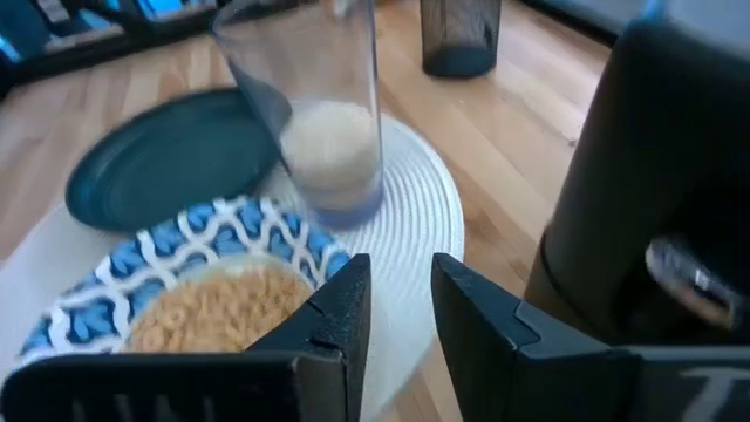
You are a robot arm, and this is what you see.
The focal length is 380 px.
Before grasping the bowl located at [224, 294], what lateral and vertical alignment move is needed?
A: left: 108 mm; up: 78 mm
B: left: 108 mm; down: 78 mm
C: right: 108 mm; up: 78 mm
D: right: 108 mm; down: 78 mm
B: left: 108 mm; down: 78 mm
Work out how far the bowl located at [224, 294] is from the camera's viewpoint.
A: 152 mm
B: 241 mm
B: 241 mm
